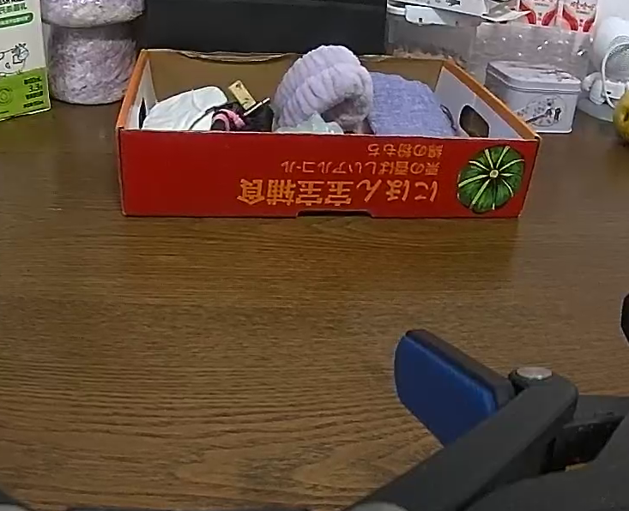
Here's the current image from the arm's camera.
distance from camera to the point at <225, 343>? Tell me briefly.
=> It's about 14.2 inches away.
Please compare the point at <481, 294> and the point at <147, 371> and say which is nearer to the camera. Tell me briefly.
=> The point at <147, 371> is closest.
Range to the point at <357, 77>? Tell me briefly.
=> Looks like 19.3 inches.
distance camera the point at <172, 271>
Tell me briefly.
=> Close to 16.3 inches.
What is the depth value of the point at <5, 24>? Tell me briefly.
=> It's roughly 22.0 inches from the lens.
